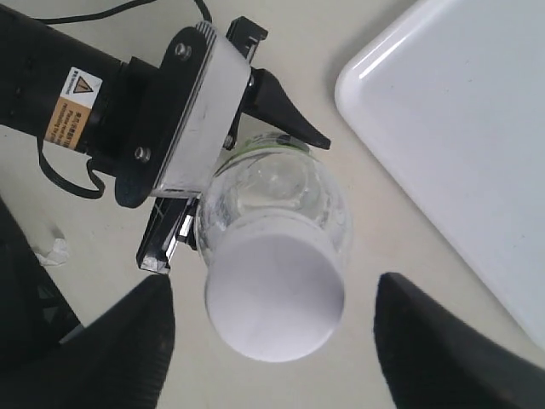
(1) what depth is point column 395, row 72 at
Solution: The photo places point column 395, row 72 at a depth of 32.3 cm.
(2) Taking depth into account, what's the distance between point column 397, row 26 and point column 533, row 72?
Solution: Point column 397, row 26 and point column 533, row 72 are 10.0 cm apart.
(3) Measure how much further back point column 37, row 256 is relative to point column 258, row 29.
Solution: Behind point column 258, row 29, at a greater camera distance, sits point column 37, row 256, by 16.6 cm.
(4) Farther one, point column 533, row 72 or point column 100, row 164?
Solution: Of point column 533, row 72 and point column 100, row 164, the one with the larger depth is point column 533, row 72.
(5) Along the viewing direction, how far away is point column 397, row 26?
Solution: The camera depth at point column 397, row 26 is 31.9 cm.
